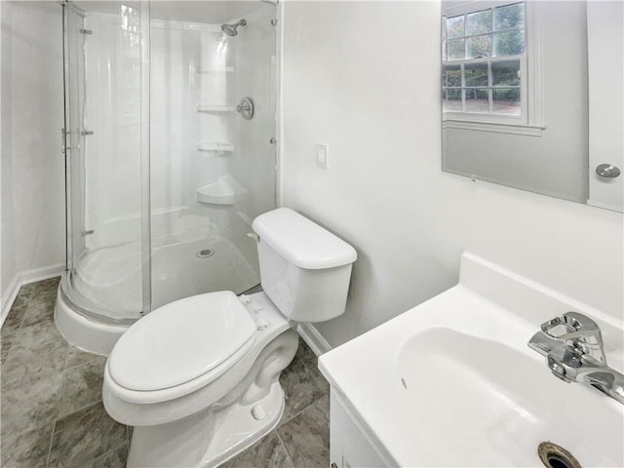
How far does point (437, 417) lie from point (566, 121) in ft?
2.07

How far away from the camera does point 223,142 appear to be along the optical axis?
6.72 ft

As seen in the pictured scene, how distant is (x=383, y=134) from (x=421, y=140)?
0.17 meters

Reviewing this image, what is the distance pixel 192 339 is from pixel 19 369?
1071mm

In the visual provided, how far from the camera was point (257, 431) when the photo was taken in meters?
1.30

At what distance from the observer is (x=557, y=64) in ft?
2.14

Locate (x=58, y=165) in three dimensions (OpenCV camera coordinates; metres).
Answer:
(-1.70, -0.46, 2.21)

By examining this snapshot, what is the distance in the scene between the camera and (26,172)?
2.09m

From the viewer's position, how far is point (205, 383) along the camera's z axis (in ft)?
3.35

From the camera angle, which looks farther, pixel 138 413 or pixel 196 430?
pixel 196 430

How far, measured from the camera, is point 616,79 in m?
0.59

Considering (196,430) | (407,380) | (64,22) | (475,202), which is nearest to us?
(407,380)

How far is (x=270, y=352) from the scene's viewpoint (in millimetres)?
1457

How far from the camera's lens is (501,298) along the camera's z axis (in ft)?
2.67

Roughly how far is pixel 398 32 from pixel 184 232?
1517mm

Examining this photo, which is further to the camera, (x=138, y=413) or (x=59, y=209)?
(x=59, y=209)

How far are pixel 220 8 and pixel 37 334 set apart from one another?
2025 mm

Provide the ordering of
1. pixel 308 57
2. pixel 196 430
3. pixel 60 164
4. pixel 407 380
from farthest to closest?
pixel 60 164 > pixel 308 57 > pixel 196 430 > pixel 407 380

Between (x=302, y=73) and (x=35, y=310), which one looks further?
(x=35, y=310)

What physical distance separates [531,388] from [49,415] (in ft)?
5.57

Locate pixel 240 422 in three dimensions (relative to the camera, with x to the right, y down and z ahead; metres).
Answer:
(-0.28, 0.75, 1.32)

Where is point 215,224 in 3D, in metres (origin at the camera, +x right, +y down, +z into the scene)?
(-0.58, -0.06, 1.99)

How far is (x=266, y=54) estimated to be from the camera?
1778mm
